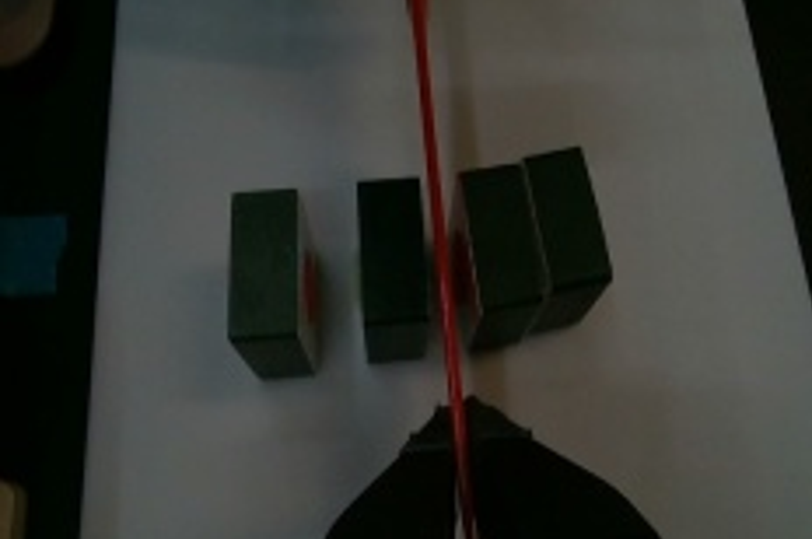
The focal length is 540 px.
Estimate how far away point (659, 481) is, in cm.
16.9
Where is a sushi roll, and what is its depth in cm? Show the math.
Pixel: (393, 267)
Endpoints: (360, 272), (423, 269)
Apparent size = √((423 - 360)² + (272 - 269)²) = 63 px
Real size ≈ 1.7 cm
Distance from the camera = focal length · real size / apparent size = 540 · 1.7 / 63 = 14.6 cm
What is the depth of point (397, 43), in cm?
20.6
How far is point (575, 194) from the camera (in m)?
0.151
